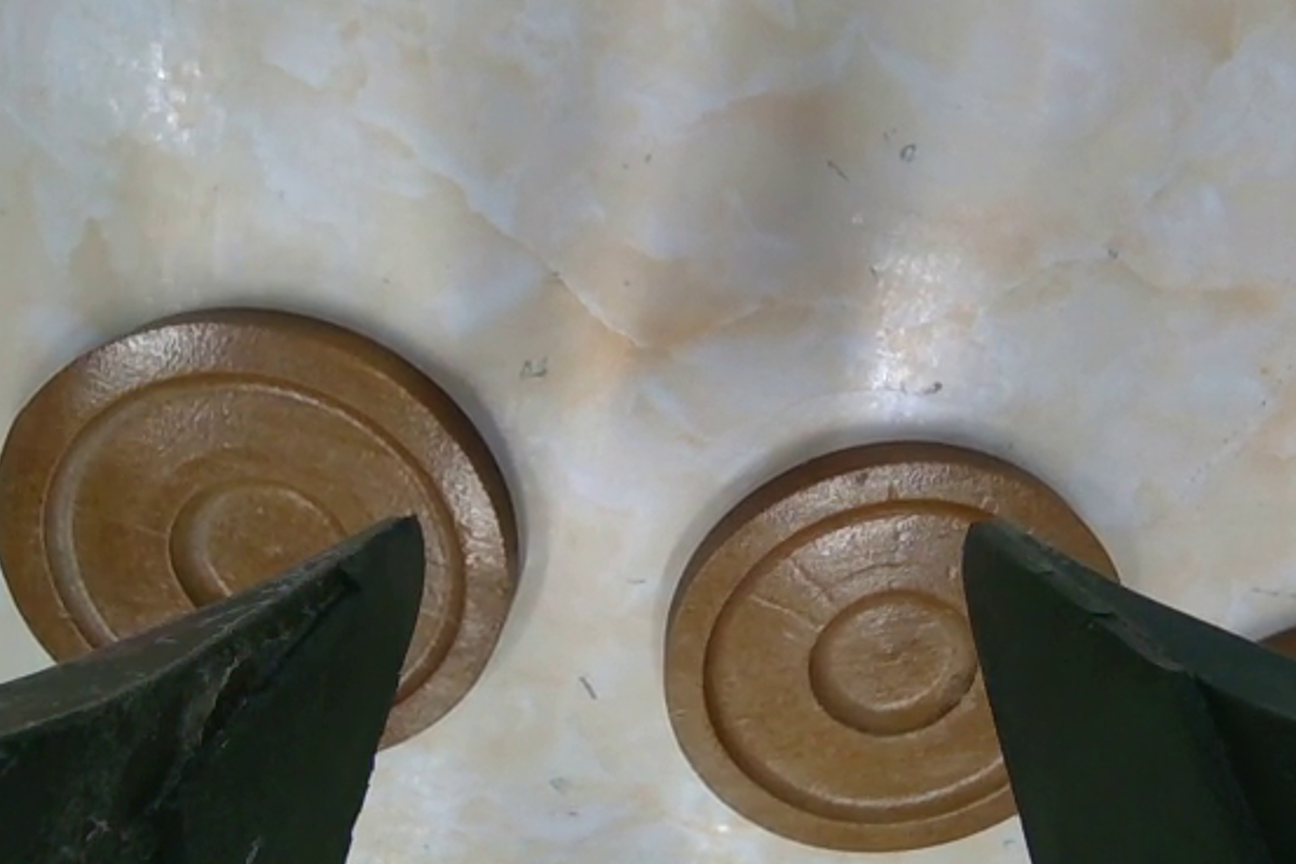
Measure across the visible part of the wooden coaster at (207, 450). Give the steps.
Actual size ~ 10.9 cm
Edge pixels: (6, 442), (515, 574)
Size in pixels = sqrt((515 - 6)**2 + (574 - 442)**2) = 526 px
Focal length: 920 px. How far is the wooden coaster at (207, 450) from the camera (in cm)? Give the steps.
Distance = focal length * actual size / size in pixels = 920 * 10.9 / 526 = 19.1 cm
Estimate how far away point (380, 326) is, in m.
0.19
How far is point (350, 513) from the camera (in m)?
0.20
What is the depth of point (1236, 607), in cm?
22.5
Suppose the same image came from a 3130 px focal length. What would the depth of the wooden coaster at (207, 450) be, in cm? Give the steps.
Distance = focal length * actual size / size in pixels = 3130 * 10.9 / 526 = 64.9 cm
